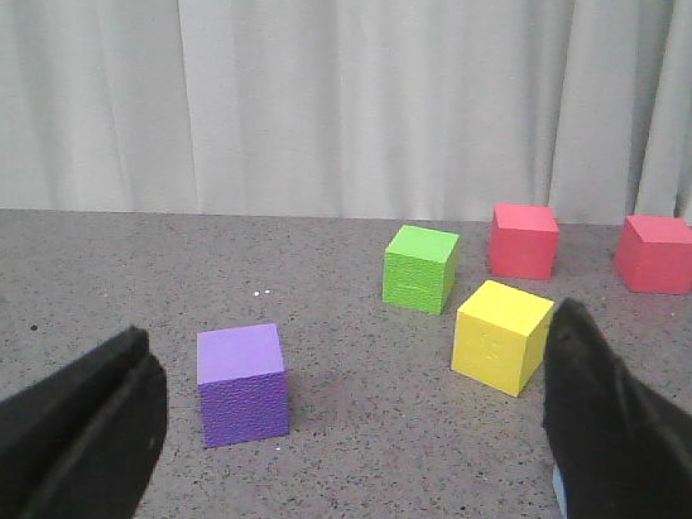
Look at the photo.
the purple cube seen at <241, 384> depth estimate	437 mm.
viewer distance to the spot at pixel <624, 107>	695 mm.
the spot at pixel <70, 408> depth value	78 mm.
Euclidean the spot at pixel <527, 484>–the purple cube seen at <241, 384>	208 mm.
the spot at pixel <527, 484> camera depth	429 mm.
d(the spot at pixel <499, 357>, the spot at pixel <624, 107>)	376 mm.
